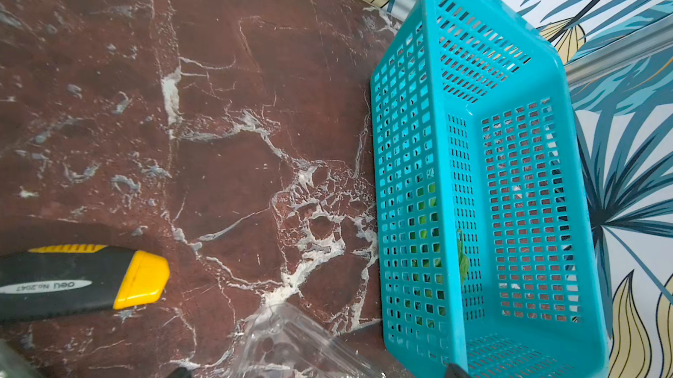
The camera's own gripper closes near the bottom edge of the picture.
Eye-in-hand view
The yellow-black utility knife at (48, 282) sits 0.15 metres from the gripper's fingertips.
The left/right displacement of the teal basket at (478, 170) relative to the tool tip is 0.23 metres right.
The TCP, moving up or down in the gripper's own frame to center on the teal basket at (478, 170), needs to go 0.04 metres down.
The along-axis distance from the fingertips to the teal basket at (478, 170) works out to 0.33 metres.
